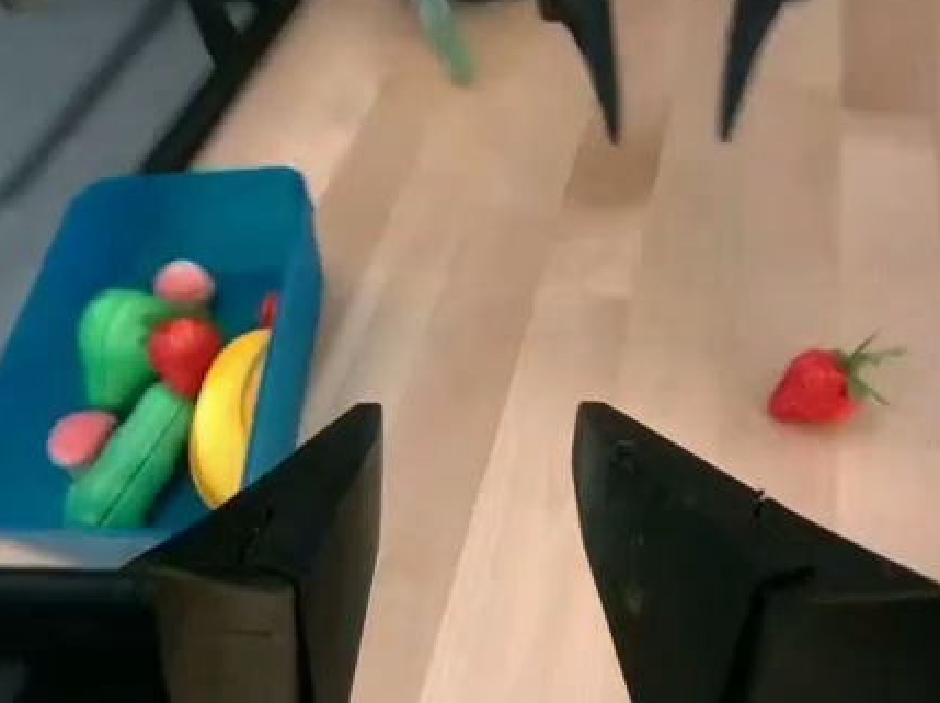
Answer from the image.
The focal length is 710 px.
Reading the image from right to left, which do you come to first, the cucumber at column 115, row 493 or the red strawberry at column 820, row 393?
the red strawberry
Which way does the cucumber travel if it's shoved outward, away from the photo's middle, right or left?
left
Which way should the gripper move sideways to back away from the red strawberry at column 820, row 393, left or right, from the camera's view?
left
